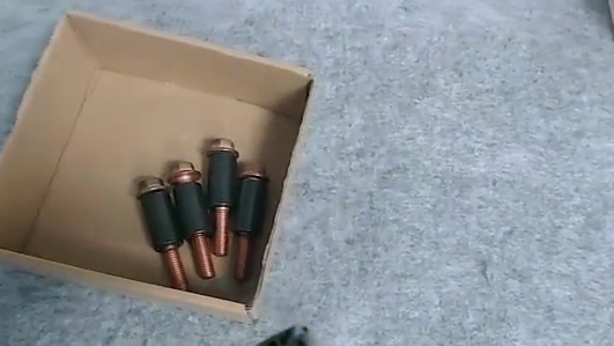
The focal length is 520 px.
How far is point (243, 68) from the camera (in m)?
0.325
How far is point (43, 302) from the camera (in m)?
0.311
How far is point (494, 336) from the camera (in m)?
0.330
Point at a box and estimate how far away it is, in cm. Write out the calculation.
Pixel: (34, 140)
Opposite edges: (109, 285), (171, 36)
Size in pixels = sqrt((171 - 109)^2 + (285 - 36)^2) = 257 px
Actual size: about 15.3 cm
Distance = focal length * actual size / size in pixels = 520 * 15.3 / 257 = 31.0 cm
